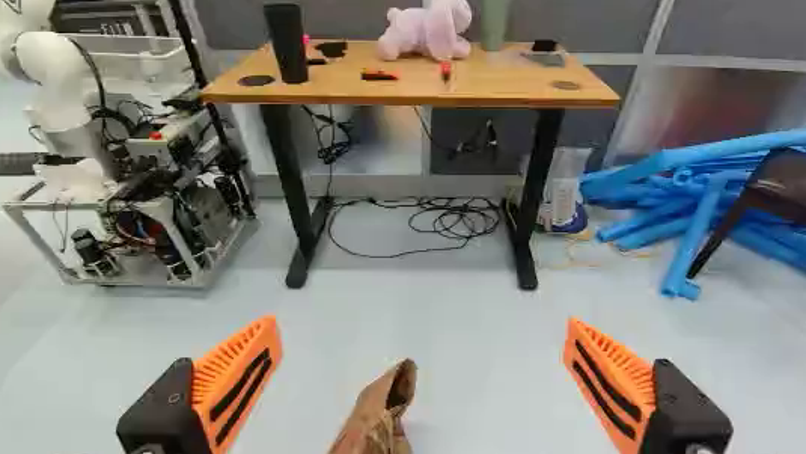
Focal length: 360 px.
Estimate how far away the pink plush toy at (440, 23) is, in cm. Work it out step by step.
Actual size: about 24.4 cm
Edges: (388, 22), (469, 24)
Apparent size = sqrt((469 - 388)^2 + (24 - 22)^2) = 81 px
Distance from the camera = focal length * actual size / apparent size = 360 * 24.4 / 81 = 108.4 cm
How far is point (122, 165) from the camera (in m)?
1.005
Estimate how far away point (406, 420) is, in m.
0.970
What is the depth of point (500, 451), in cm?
91.3
